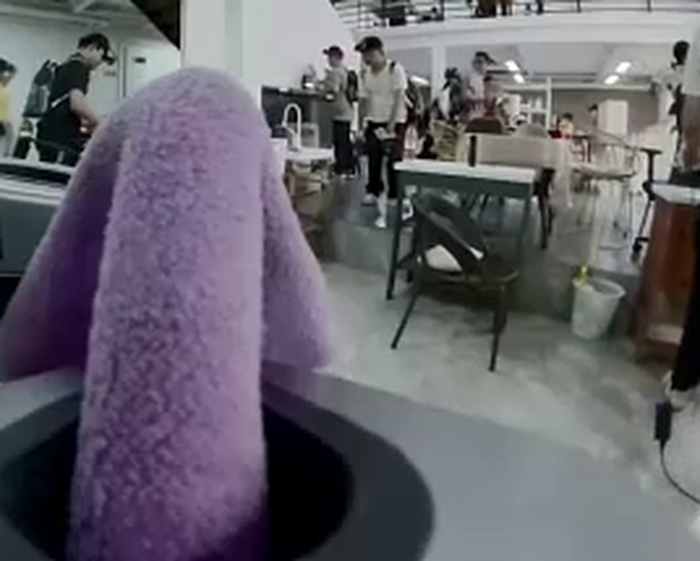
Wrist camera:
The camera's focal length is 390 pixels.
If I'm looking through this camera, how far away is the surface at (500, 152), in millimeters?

Roughly 2418 millimeters

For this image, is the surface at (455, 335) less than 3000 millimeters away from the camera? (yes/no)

Yes

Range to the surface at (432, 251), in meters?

Roughly 1.97 meters

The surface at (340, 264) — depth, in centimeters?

Roughly 298 centimeters

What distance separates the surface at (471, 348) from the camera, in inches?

Roughly 81 inches

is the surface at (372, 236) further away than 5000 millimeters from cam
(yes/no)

No

